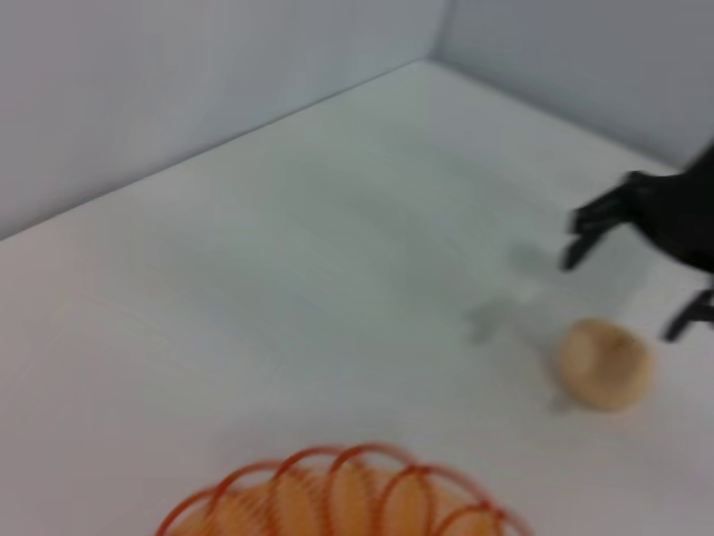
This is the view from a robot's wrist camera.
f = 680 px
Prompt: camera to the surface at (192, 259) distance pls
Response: 18 in.

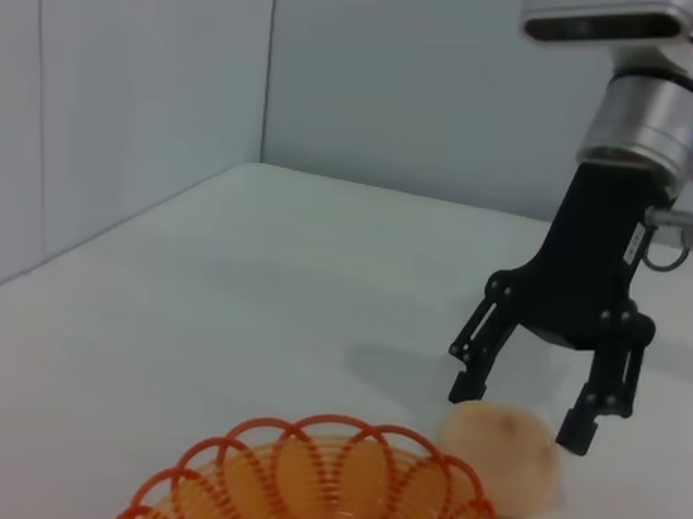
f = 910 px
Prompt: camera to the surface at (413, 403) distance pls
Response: 22 in.

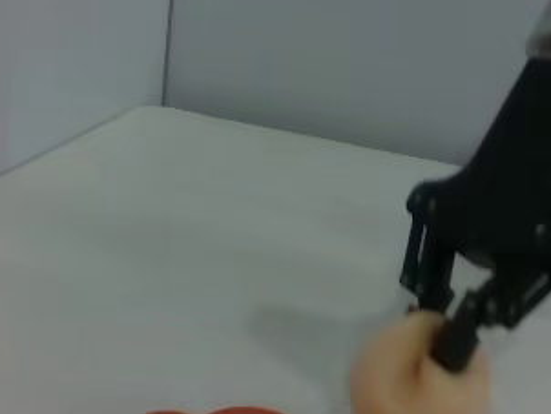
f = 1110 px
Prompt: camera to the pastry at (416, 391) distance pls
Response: 19 in.

